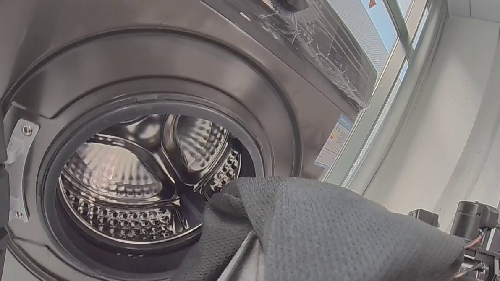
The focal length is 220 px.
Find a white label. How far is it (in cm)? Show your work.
Position in the image: (335, 141)
Opposite edges: (321, 167), (348, 118)
Span in pixels = sqrt((348 - 321)^2 + (167 - 118)^2) = 56 px
True span ≈ 11.0 cm
Depth = focal length * true span / span in pixels = 220 * 11.0 / 56 = 43.2 cm
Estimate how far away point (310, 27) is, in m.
0.278
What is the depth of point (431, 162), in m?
1.955
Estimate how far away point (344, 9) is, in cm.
144.2
